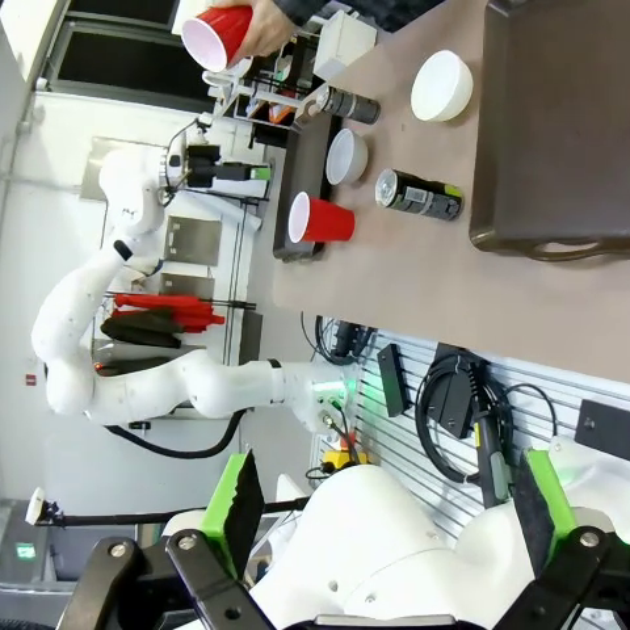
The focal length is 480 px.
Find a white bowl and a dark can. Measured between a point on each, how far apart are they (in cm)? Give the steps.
White bowl: pixel (444, 84), depth: about 61.4 cm
Dark can: pixel (399, 190), depth: about 58.7 cm
Offset across the image: about 18.5 cm
Depth offset = 61.4 - 58.7 = 2.7 cm
Straight-line distance = sqrt(offset across the image^2 + depth offset^2) = sqrt(18.5^2 + 2.7^2) = 18.7 cm
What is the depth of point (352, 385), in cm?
116.0
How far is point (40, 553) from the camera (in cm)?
345.0
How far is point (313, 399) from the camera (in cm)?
114.4
